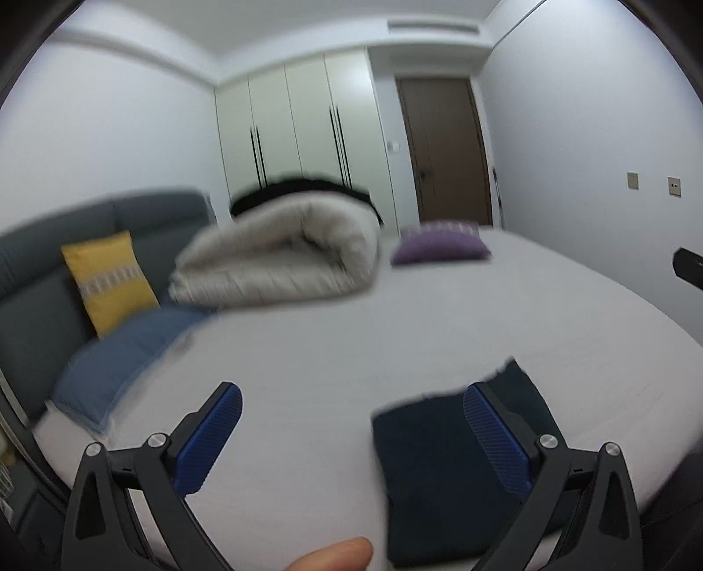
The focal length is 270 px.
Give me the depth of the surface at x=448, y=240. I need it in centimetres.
Approximately 103.9 cm.

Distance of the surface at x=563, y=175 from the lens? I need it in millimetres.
About 1381 mm from the camera.

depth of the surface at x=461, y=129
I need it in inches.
I'd estimate 95.4 in.

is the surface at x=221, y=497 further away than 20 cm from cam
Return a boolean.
True

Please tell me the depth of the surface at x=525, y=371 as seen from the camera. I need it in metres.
Looks like 0.422 m.

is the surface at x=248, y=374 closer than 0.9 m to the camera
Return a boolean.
True

